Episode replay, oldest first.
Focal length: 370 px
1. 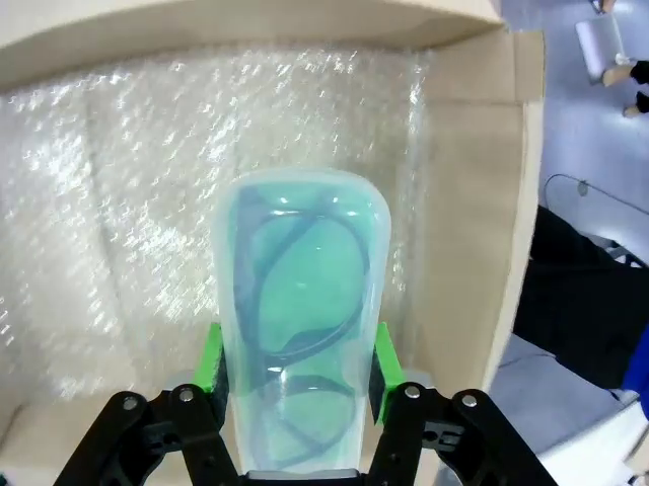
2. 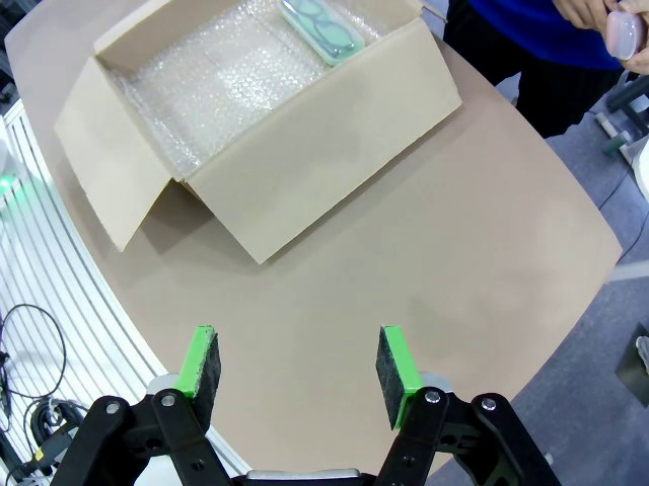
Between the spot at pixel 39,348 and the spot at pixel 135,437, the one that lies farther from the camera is the spot at pixel 39,348.
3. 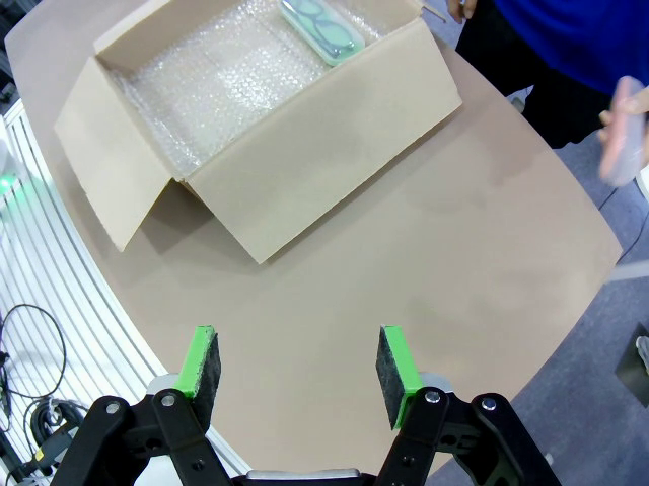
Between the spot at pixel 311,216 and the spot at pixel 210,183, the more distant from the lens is the spot at pixel 311,216.
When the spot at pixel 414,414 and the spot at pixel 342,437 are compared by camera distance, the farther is the spot at pixel 342,437.
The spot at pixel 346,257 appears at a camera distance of 43.4 centimeters.
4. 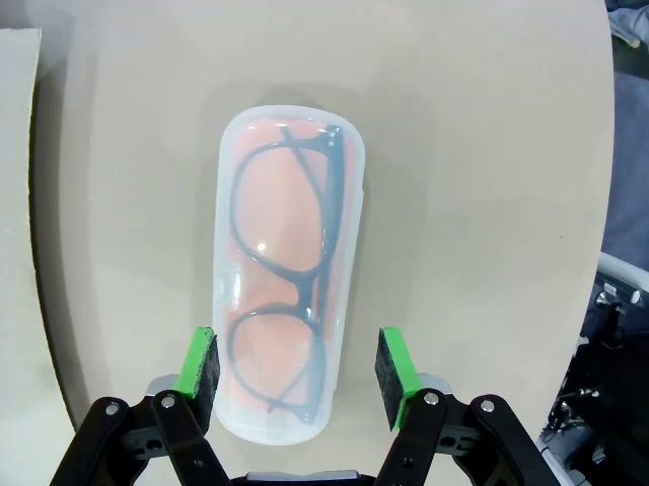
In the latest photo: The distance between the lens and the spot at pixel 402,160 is 17.6 centimeters.
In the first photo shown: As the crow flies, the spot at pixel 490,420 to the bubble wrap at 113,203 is 23.1 centimeters.
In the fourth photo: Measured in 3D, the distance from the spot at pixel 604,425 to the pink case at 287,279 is 146.3 centimeters.
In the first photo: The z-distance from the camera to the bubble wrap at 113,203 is 20.7 centimeters.
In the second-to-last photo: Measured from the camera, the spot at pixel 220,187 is 36.2 centimeters away.
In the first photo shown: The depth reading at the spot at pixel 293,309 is 12.6 centimeters.
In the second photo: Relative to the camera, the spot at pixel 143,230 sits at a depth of 43.9 centimeters.
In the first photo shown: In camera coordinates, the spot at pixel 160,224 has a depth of 22.0 centimeters.
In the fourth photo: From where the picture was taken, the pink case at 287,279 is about 17.6 centimeters away.
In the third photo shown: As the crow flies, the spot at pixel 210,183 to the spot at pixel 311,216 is 12.0 centimeters.
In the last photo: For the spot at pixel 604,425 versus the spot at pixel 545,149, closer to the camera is the spot at pixel 545,149.
